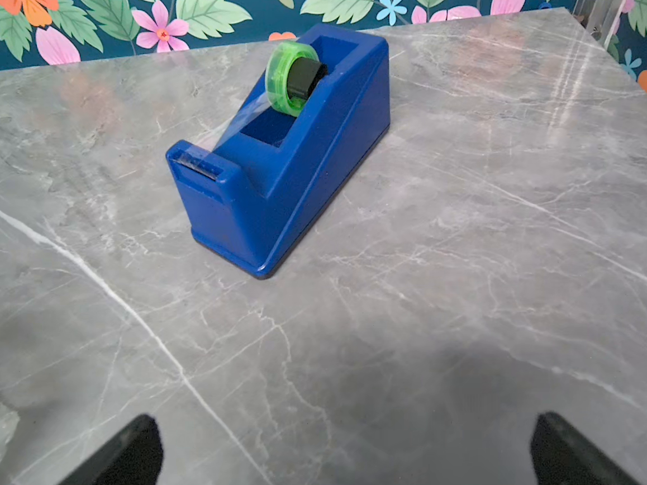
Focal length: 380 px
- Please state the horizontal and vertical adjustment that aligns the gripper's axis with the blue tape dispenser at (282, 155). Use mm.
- It's 29 mm to the left and 28 mm up.
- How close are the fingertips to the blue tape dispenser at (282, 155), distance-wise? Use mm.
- It measures 136 mm.
